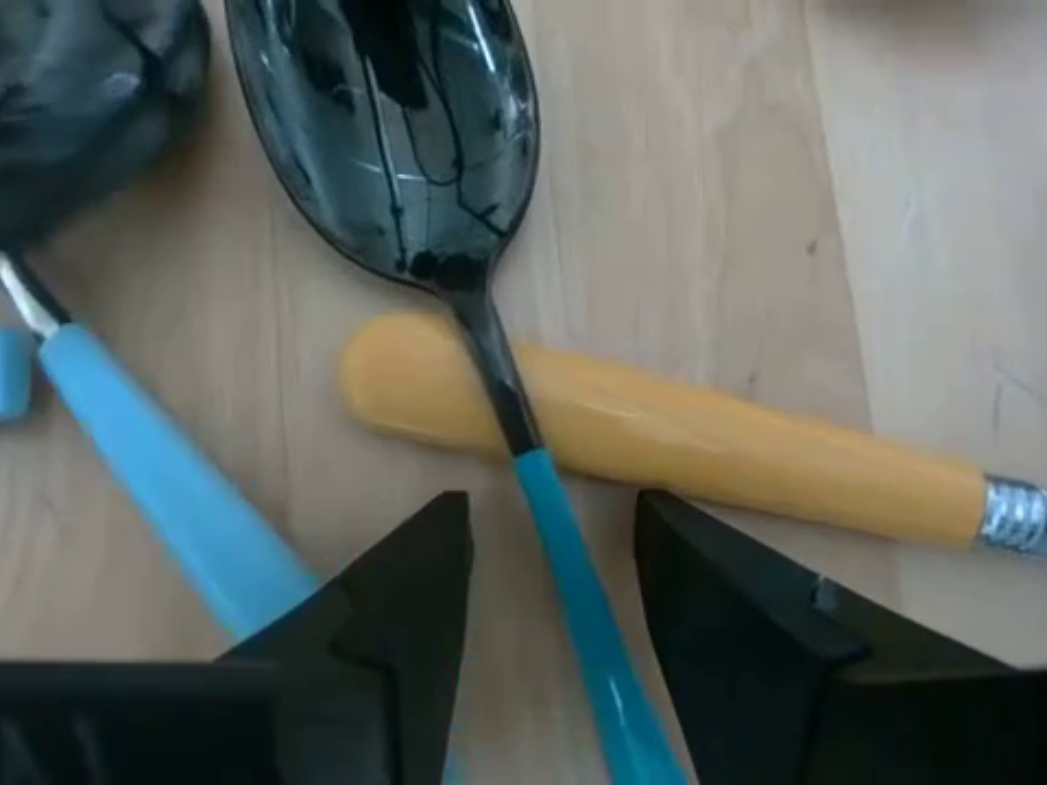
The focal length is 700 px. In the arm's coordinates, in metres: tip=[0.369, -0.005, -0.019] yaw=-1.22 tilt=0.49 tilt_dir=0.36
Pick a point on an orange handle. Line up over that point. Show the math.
Orange handle: pixel (640, 428)
Going straight down, the gripper lands at: (549, 515)
Error right in the image ≈ 0.011 m
Error up in the image ≈ 0.012 m
Image right, in the arm's axes = (cos(yaw), sin(yaw)) = (cos(-1.22), sin(-1.22)) = (0.344, -0.939)
Image up, in the arm's axes = (-sin(yaw), cos(yaw)) = (0.939, 0.344)
Move = error right · image right + error up · image up = 0.011 · (0.344, -0.939) + 0.012 · (0.939, 0.344) = (0.015, -0.006) m
New position = tip + move = (0.369, -0.005) + (0.015, -0.006) = (0.384, -0.011) m
Length of the move = √(0.015² + (-0.006)²) = 0.016 m
Lined up to begin with (within 0.02 m)? 0.016 < 0.02, so yes
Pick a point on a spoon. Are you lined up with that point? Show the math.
Spoon: pixel (387, 83)
Going straight down, the gripper lands at: (549, 515)
Error right in the image ≈ -0.023 m
Error up in the image ≈ 0.059 m
Image right, in the arm's axes = (cos(yaw), sin(yaw)) = (cos(-1.22), sin(-1.22)) = (0.344, -0.939)
Image up, in the arm's axes = (-sin(yaw), cos(yaw)) = (0.939, 0.344)
Move = error right · image right + error up · image up = -0.023 · (0.344, -0.939) + 0.059 · (0.939, 0.344) = (0.047, 0.042) m
New position = tip + move = (0.369, -0.005) + (0.047, 0.042) = (0.416, 0.037) m
Length of the move = √(0.047² + 0.042²) = 0.063 m
Lined up (within 0.02 m)? 0.063 ≥ 0.02, so no
